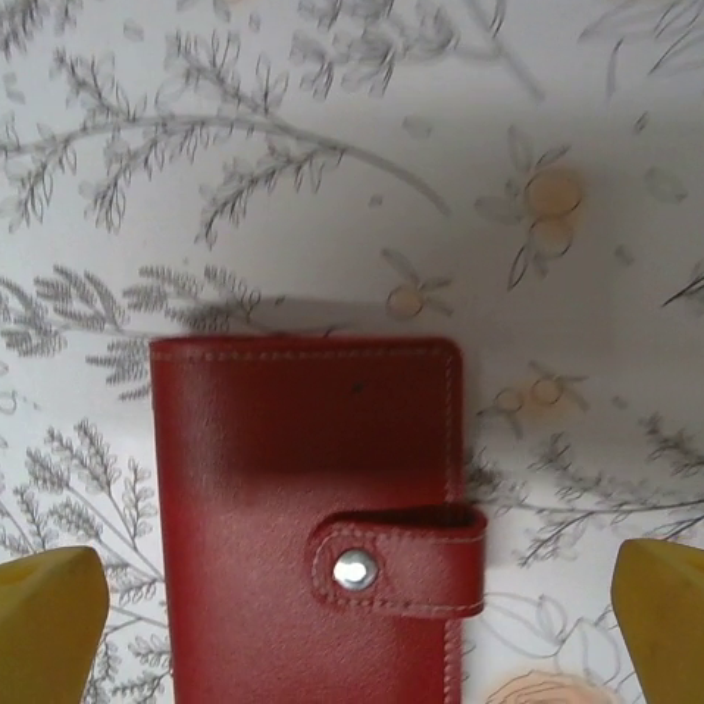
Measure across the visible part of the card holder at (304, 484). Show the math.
Physical size ~ 7.9 cm
Edges: (160, 519), (485, 519)
Size in pixels = 485 - 160 = 325 px
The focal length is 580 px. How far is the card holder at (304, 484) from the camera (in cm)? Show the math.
Distance = focal length * physical size / size in pixels = 580 * 7.9 / 325 = 14.1 cm
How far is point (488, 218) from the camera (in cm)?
13.5
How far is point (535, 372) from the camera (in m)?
0.14
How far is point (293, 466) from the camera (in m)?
0.13
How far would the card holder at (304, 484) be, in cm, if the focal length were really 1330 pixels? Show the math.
Distance = focal length * physical size / size in pixels = 1330 * 7.9 / 325 = 32.3 cm
